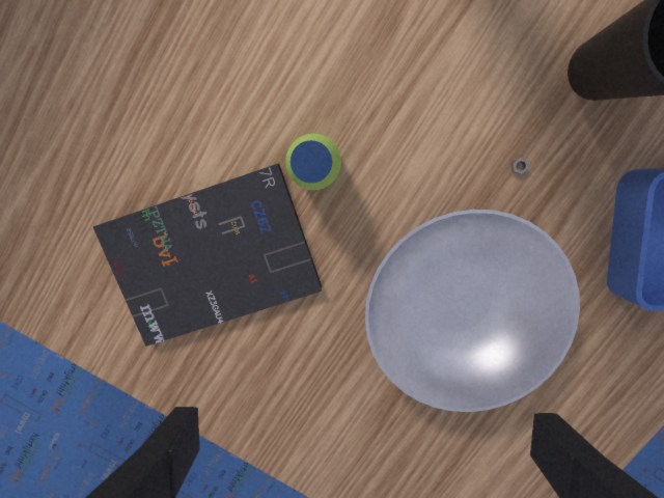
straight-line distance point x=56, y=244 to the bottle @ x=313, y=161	0.284 m
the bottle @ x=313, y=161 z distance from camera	0.298 m
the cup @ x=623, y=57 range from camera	0.287 m
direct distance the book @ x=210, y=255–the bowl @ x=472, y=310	0.259 m
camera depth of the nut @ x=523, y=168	0.383 m
